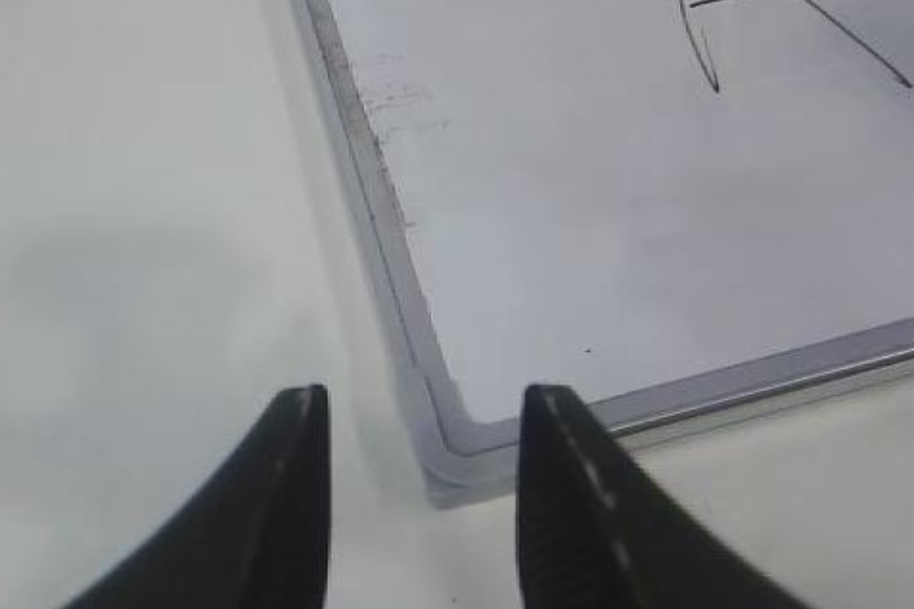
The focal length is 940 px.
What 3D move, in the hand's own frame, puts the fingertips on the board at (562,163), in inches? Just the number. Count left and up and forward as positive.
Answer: (-2.4, -1.9, 10.8)
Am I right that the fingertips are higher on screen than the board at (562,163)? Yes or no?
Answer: No
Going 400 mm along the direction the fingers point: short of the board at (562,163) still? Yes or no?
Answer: No
